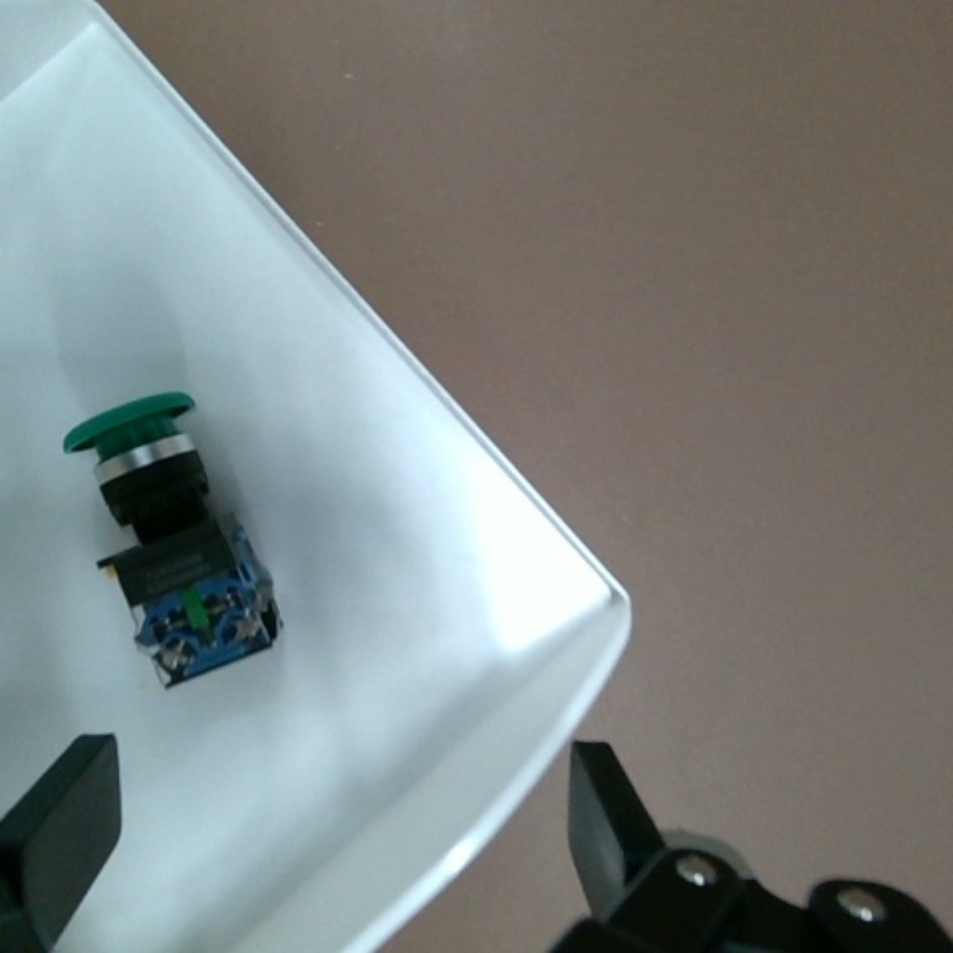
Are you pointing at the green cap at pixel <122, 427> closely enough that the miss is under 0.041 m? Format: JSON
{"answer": false}
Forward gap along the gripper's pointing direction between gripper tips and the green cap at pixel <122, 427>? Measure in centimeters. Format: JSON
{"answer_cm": 6.0}
